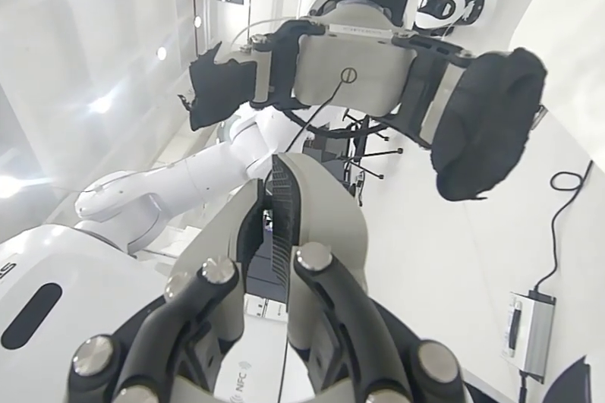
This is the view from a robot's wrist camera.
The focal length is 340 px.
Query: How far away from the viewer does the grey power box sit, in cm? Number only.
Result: 116.7
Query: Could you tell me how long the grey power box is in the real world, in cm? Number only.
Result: 26.8
